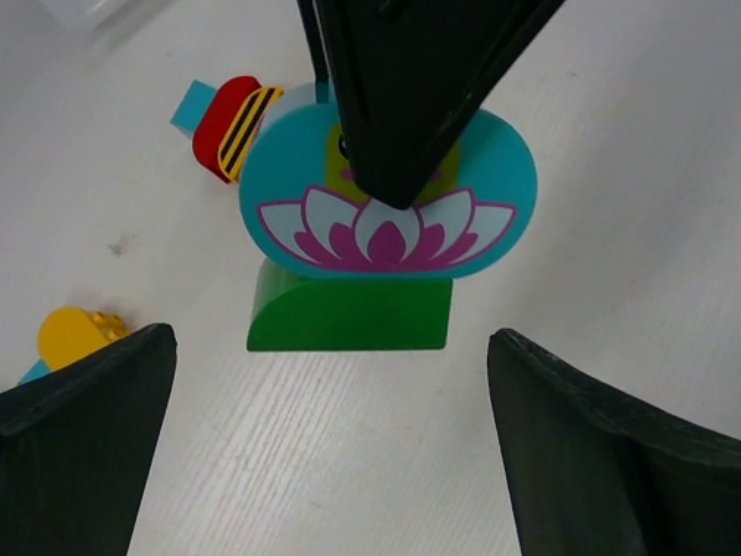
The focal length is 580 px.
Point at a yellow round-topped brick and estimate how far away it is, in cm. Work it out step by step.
Position in the image: (75, 332)
Edge pixels: (38, 349), (109, 314)
Apparent size = √((109 − 38)² + (349 − 314)²) = 79 px
Physical size ≈ 4.6 cm
Depth = focal length × physical size ÷ apparent size = 580 × 4.6 ÷ 79 = 33.8 cm
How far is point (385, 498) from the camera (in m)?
0.315
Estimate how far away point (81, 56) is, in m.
0.418
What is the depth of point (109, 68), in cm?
41.1
